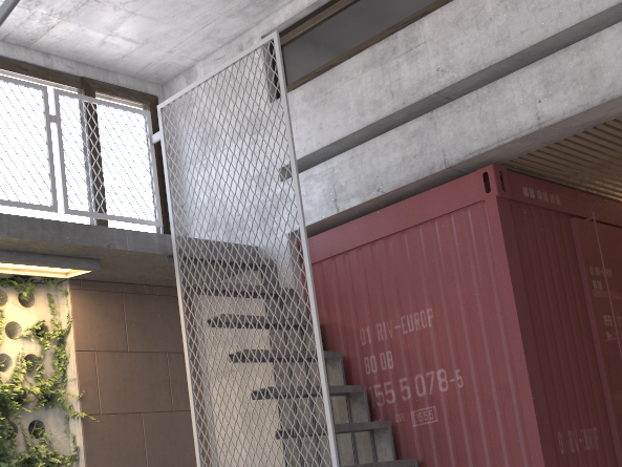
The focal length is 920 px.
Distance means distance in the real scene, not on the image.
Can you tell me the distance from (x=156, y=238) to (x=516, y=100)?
2.80 m

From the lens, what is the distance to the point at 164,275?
7.57 meters

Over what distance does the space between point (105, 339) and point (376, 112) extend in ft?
9.11

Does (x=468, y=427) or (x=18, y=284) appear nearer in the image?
(x=468, y=427)

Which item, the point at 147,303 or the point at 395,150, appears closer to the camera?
the point at 395,150

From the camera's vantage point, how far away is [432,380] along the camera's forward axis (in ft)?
21.2

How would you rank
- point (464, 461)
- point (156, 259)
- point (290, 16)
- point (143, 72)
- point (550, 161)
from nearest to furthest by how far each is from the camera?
point (464, 461) → point (550, 161) → point (156, 259) → point (290, 16) → point (143, 72)

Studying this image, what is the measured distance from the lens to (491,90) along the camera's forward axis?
20.5 feet

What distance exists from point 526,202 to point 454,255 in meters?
0.64

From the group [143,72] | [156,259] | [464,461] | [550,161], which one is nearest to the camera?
[464,461]

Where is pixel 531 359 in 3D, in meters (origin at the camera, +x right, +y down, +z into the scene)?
(1.45, 0.83, 5.99)

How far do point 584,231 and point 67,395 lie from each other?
4160mm

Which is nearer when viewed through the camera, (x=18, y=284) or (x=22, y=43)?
(x=18, y=284)

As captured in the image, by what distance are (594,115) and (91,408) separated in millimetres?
4233

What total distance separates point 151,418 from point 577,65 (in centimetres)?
422

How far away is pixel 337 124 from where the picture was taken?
7.22 metres

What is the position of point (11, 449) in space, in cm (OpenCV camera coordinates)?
(-219, 158, 664)

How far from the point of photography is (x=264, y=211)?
7699 millimetres

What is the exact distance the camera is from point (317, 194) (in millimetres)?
7295

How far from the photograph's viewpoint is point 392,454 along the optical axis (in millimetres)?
6471

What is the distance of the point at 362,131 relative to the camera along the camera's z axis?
7100 millimetres

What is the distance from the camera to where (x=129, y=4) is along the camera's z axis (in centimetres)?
746

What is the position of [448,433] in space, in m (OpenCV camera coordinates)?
(0.96, 1.40, 6.32)
